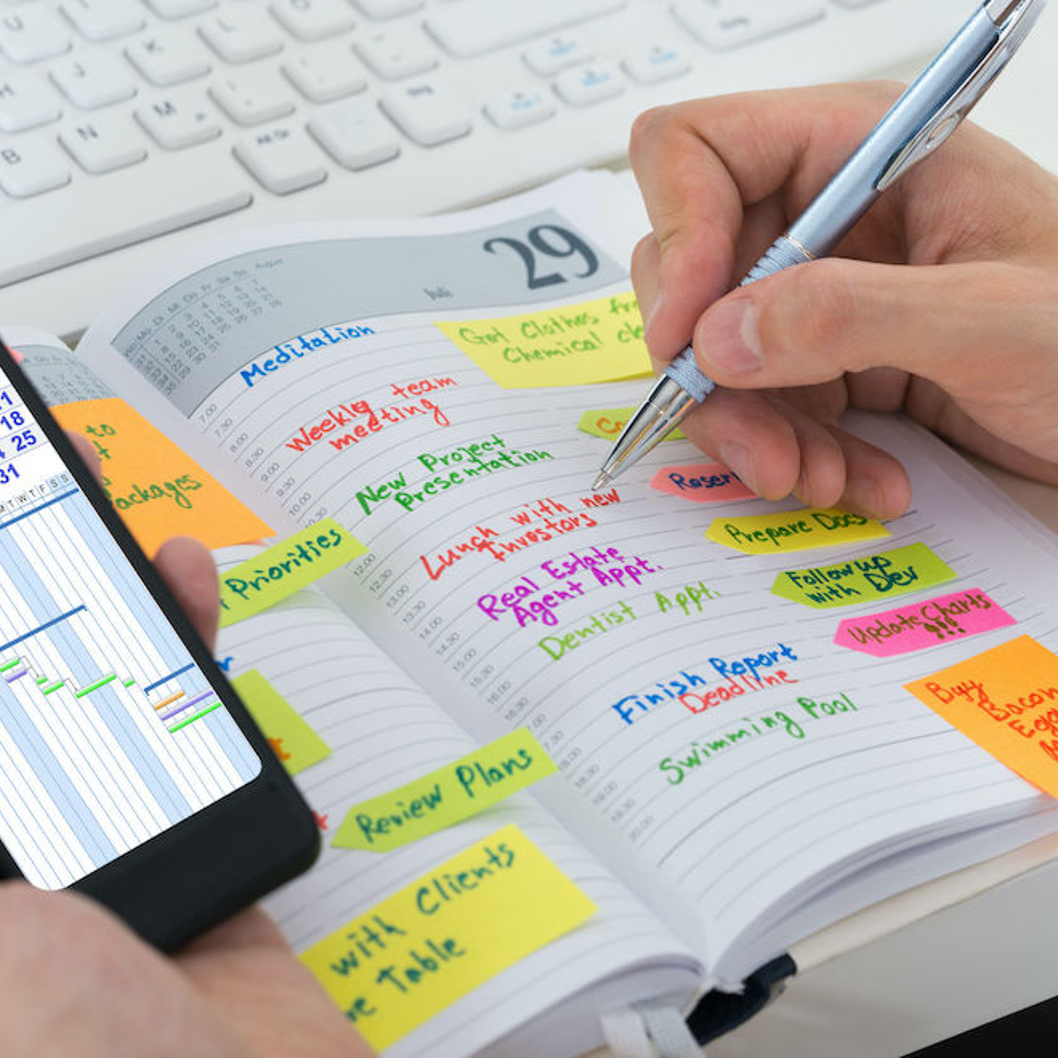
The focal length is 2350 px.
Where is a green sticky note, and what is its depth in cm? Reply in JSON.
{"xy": [446, 794], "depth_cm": 45.0}
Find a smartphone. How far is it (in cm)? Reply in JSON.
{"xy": [13, 622], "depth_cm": 43.4}
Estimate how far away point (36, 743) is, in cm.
42.5
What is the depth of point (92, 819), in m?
0.423
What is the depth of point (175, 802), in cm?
42.6
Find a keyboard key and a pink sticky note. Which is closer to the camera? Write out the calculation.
Keyboard key: at (34, 230), depth ≈ 57.7 cm
Pink sticky note: at (922, 624), depth ≈ 50.6 cm
Comparison: 50.6 < 57.7
Closer to the camera: pink sticky note
